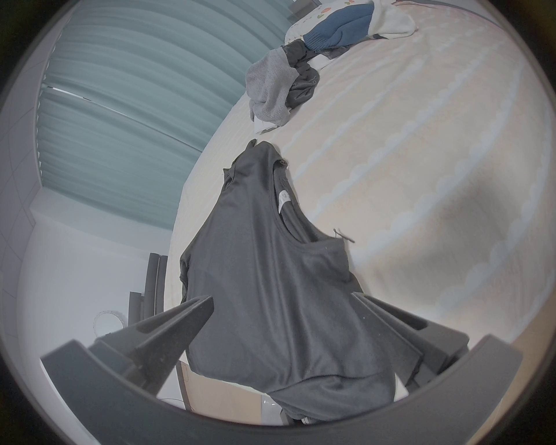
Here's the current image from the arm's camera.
real distance the spot at pixel <170, 132> to the spot at pixel <302, 292> - 176.0 centimetres.
the spot at pixel <388, 128> distance to camera - 13.7 centimetres.
distance between the spot at pixel <388, 128> and the spot at pixel <363, 145> - 3.9 centimetres.
depth at the spot at pixel <360, 283> - 12.6 centimetres.
measured depth of the spot at pixel <363, 145> - 15.8 centimetres.
